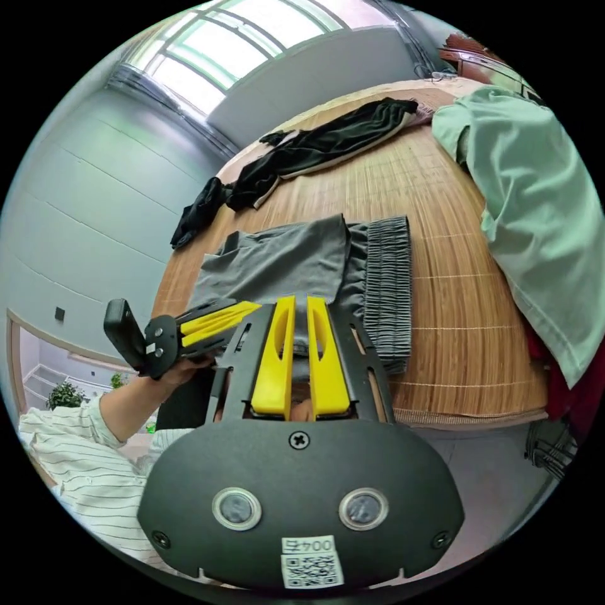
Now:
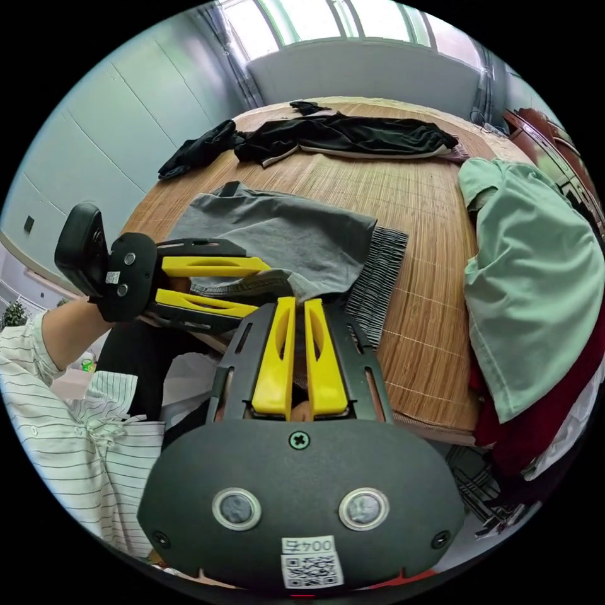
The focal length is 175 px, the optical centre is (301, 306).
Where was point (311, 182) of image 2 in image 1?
[301, 206]
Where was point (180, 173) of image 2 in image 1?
[190, 238]
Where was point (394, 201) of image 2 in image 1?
[384, 189]
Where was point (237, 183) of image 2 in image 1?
[237, 233]
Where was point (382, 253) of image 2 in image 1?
[385, 247]
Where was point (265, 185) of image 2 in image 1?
[262, 225]
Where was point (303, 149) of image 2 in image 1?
[284, 178]
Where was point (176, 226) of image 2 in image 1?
[194, 289]
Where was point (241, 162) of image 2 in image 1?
[236, 212]
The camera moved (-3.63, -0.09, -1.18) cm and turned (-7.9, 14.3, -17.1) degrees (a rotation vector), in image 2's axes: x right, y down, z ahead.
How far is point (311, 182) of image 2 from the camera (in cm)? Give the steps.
Match in image 1: (301, 206)
Lens distortion: too large to triangulate
Estimated depth ≈ 37.3 cm
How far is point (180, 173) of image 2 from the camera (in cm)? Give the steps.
Match in image 1: (190, 238)
Lens distortion: too large to triangulate
Estimated depth ≈ 65.1 cm
